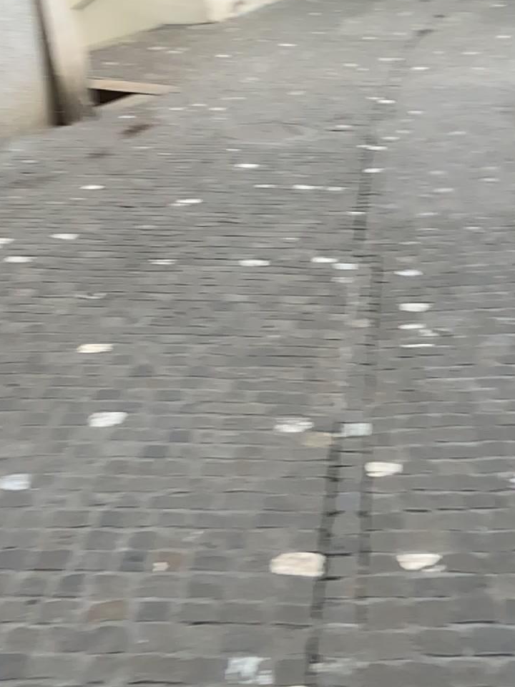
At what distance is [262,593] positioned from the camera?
9.01 ft

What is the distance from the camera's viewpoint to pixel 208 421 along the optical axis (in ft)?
12.1

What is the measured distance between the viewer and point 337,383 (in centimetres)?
393

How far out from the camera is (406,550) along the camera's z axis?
2.90 m

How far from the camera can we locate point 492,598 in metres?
2.67

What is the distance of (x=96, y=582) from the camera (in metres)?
2.80

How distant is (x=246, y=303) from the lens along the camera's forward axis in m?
4.73

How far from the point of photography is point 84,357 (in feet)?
13.8

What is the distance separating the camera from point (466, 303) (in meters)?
4.61
